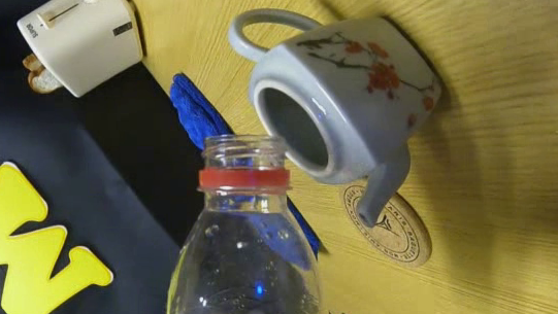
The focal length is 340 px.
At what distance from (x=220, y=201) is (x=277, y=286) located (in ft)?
0.113

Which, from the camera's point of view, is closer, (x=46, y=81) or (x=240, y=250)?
(x=240, y=250)

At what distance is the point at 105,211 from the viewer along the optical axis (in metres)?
0.544

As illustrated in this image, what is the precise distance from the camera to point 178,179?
0.595m

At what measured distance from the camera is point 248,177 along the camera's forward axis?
0.098 meters

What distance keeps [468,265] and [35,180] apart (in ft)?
2.197

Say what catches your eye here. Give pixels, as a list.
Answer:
- clear water bottle [248, 295]
- round coaster [391, 230]
- white flowered teapot [339, 97]

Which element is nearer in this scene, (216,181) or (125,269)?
(216,181)

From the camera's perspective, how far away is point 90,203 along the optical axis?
21.04 inches

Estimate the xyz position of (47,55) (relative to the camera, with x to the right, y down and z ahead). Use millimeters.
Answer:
(-288, -167, 334)

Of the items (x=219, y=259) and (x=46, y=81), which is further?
(x=46, y=81)

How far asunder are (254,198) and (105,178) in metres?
0.545

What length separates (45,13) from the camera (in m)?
0.327

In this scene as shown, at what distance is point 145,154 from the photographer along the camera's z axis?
0.577 m

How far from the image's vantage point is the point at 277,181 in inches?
4.00

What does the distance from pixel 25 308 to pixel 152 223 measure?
0.372 meters

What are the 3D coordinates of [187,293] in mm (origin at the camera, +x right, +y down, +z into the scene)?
(-27, 46, 88)

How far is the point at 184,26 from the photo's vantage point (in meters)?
0.355
